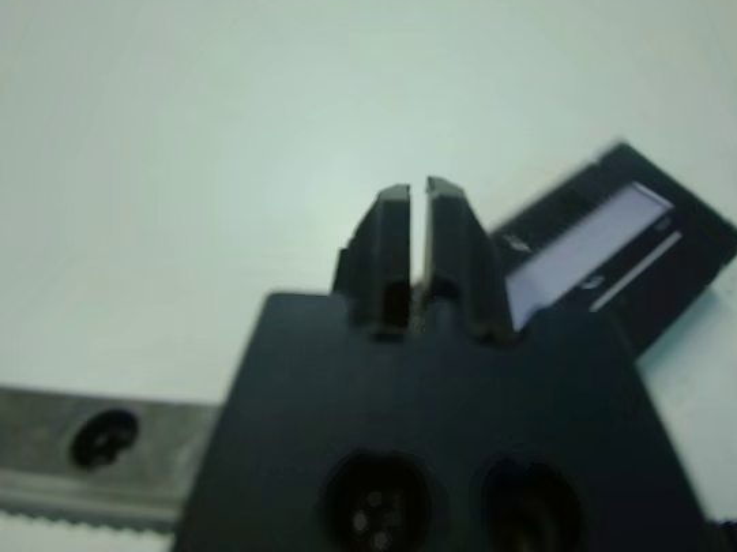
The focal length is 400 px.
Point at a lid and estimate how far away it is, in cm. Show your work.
Pixel: (619, 246)
Endpoints: (543, 194), (672, 323)
Span in pixels = √((672 - 543)² + (323 - 194)²) = 182 px
Real span ≈ 5.8 cm
Distance = focal length × real span / span in pixels = 400 × 5.8 / 182 = 12.7 cm
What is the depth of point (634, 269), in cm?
13.1
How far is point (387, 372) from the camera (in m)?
0.049
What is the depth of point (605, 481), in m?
0.041
